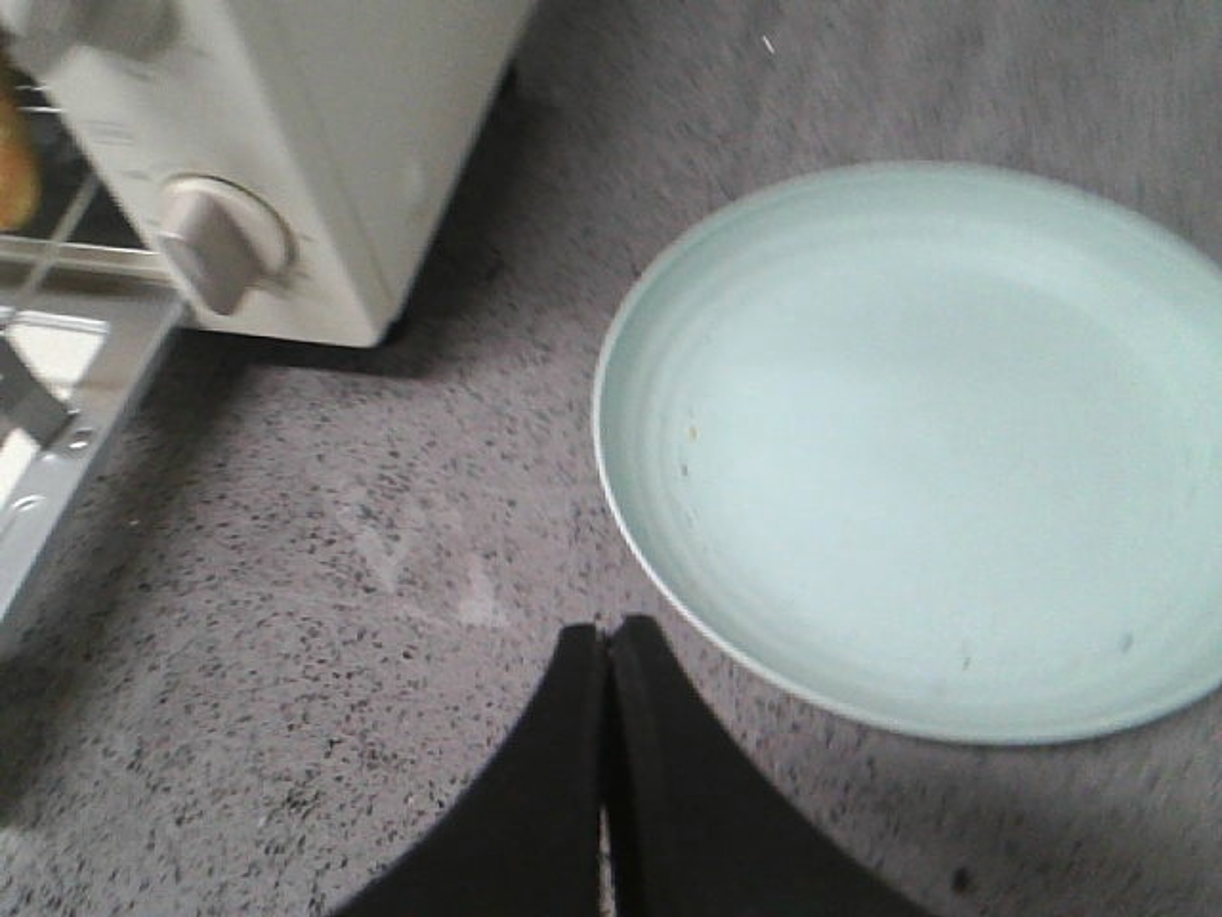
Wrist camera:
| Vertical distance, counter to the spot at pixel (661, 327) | 16 millimeters |
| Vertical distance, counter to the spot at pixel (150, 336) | 37 millimeters |
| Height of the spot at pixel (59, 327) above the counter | 33 millimeters |
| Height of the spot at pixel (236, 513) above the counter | 0 millimeters |
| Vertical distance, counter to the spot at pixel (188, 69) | 130 millimeters |
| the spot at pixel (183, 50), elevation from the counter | 135 millimeters |
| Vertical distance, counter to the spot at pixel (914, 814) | 0 millimeters |
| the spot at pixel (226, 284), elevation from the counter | 72 millimeters |
